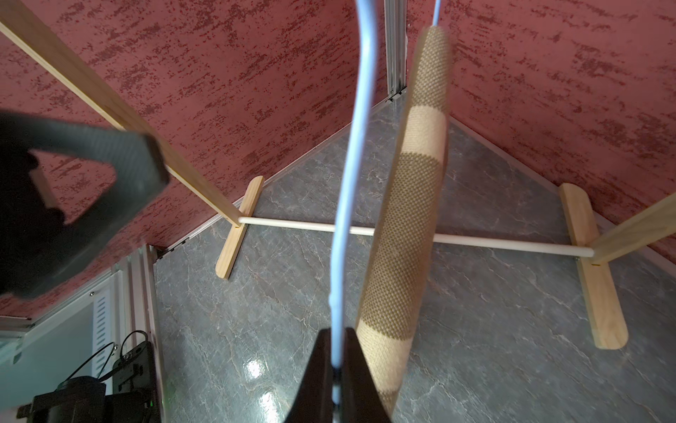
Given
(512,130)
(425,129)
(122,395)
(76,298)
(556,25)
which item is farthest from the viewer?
(76,298)

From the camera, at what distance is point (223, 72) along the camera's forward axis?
0.420 metres

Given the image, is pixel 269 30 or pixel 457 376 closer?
pixel 457 376

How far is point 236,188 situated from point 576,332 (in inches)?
25.80

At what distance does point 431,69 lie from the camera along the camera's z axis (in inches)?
6.96

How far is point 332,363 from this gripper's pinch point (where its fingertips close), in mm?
20

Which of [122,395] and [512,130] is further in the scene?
[512,130]

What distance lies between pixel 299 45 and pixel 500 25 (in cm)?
33.9

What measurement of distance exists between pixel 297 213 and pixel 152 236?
0.358 metres

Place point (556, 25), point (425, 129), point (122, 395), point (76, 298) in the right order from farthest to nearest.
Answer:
point (76, 298) → point (122, 395) → point (556, 25) → point (425, 129)

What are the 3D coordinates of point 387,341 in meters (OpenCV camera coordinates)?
(0.035, 0.081, 0.155)

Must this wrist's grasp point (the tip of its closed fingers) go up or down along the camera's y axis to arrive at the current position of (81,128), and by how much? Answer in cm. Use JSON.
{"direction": "up", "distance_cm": 7.6}

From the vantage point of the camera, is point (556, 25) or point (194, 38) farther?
point (194, 38)

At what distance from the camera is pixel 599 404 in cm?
27.2

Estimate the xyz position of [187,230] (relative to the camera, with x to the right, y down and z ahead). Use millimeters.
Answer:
(-371, 51, 600)

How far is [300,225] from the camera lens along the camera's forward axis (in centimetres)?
45.8

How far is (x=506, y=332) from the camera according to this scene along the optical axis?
1.058ft

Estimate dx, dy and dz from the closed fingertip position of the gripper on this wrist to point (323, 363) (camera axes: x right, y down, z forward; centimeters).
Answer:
(-0.4, -0.5, -2.1)

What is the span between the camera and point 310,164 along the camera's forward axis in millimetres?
556

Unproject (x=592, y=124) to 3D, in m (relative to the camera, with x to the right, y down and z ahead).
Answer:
(0.359, -0.108, 0.328)

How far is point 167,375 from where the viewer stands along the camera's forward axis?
40.4cm

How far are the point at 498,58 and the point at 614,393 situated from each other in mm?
449

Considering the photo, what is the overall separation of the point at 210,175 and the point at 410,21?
53.6 cm

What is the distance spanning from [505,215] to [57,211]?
0.498 metres

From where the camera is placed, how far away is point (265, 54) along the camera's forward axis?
1.440 feet

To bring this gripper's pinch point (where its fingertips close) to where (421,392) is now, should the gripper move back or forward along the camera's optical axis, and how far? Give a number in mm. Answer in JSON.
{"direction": "forward", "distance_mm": 217}

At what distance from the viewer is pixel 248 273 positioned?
460 mm
